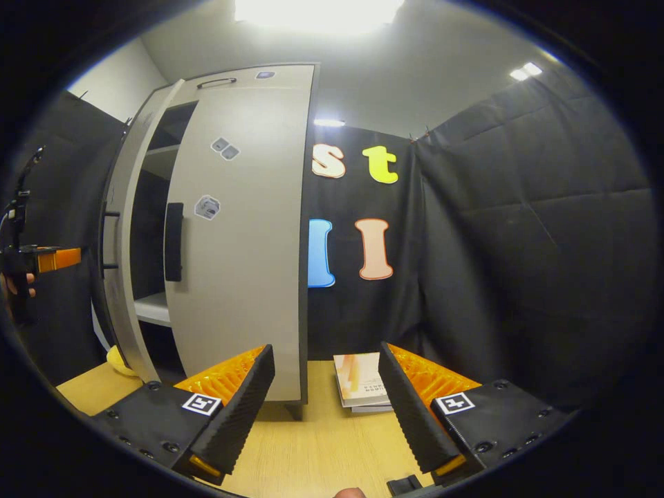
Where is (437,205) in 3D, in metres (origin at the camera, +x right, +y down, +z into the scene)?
(0.516, -0.241, 0.974)

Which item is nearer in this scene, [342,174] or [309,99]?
[309,99]

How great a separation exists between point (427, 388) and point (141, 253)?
2.484ft

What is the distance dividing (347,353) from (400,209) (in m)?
0.85

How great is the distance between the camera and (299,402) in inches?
15.38

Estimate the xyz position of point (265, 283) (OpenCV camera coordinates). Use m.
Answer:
(-0.113, 0.066, 0.360)

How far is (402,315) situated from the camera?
3.345 feet

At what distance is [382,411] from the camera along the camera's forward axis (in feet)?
1.66

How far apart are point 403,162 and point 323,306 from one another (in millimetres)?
967

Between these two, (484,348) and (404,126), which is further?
(404,126)

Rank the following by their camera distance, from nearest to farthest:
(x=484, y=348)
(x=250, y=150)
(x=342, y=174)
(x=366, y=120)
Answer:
(x=250, y=150)
(x=484, y=348)
(x=342, y=174)
(x=366, y=120)

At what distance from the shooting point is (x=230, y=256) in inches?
13.20

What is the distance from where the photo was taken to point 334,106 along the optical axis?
113.9cm

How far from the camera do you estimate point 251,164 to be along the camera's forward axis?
0.34m

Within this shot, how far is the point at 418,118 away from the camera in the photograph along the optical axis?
46.23 inches

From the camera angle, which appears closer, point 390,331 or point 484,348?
point 484,348

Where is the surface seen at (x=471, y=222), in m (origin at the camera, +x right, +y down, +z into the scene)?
(0.576, -0.128, 0.776)

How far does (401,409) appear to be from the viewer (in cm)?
8.2

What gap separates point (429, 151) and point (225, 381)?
4.188 feet

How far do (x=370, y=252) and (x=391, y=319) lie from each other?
397 mm

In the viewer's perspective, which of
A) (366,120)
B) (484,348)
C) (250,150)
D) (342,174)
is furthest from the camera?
(366,120)

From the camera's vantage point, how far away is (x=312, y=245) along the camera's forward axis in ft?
2.76

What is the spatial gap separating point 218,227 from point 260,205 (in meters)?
0.08
